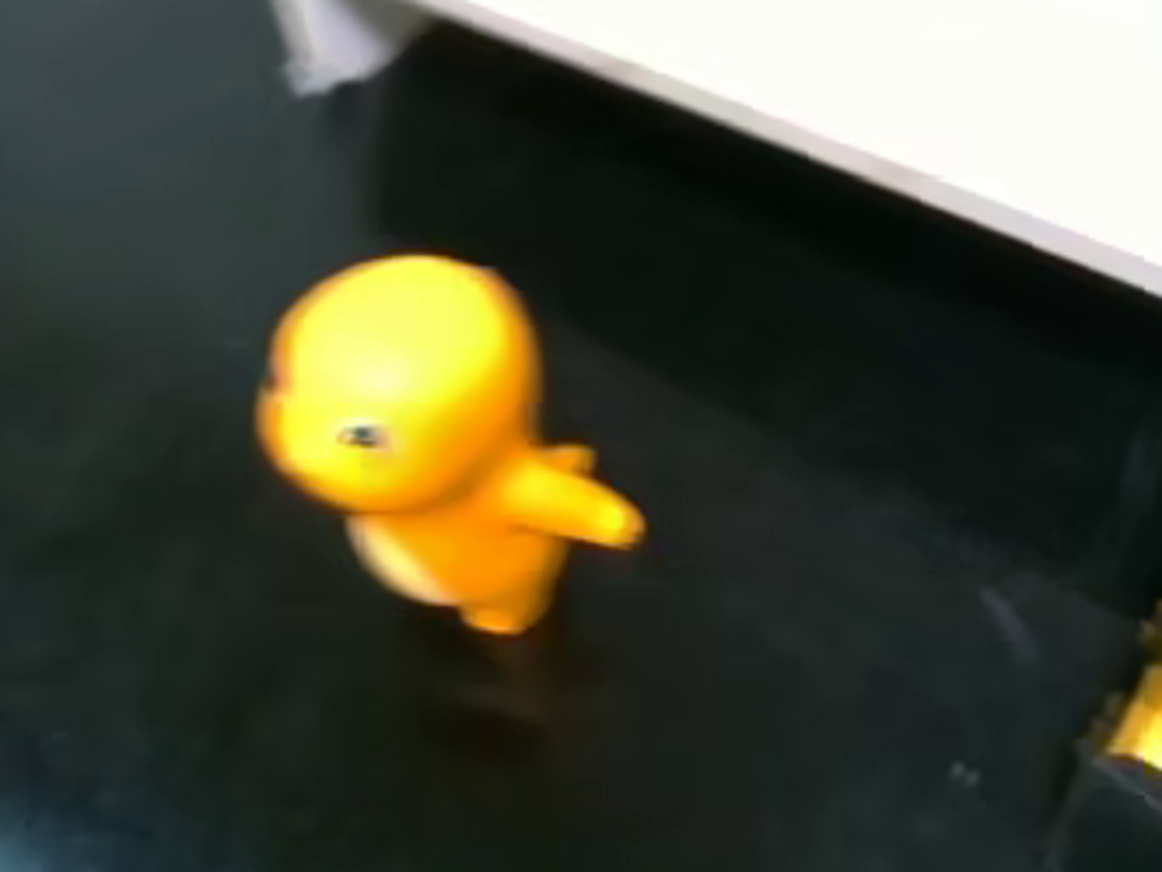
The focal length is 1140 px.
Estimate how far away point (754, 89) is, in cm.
36.2
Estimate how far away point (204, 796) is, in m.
0.353
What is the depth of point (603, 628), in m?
0.369
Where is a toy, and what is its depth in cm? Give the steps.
Pixel: (407, 372)
Edge pixels: (346, 517), (538, 364)
Apparent span = √((538 - 346)² + (517 - 364)²) = 246 px
True span ≈ 6.3 cm
Depth = focal length · true span / apparent span = 1140 · 6.3 / 246 = 29.2 cm
